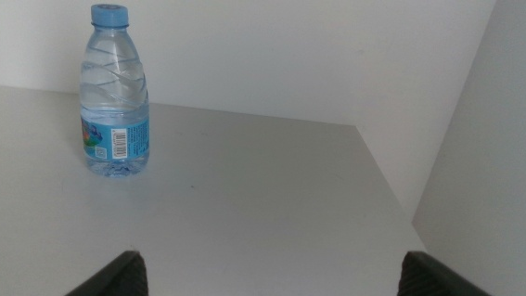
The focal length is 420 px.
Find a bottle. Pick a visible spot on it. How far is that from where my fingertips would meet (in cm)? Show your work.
Where the fingertips would meet: at (273, 282), depth ~ 11.9 cm
Bottle: at (114, 92), depth ~ 40.3 cm
Forward = object depth - fingertip depth = 40.3 - 11.9 = 28.4 cm
Right of the fingertips ~ -13.5 cm
Down from the fingertips ~ -10.6 cm
Total distance = sqrt(forward**2 + right**2 + down**2) = sqrt(28.4**2 + (-13.5)**2 + (-10.6)**2) = 33.2 cm
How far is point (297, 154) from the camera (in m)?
0.553
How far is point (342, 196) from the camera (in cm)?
46.9
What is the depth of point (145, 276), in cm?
11.8
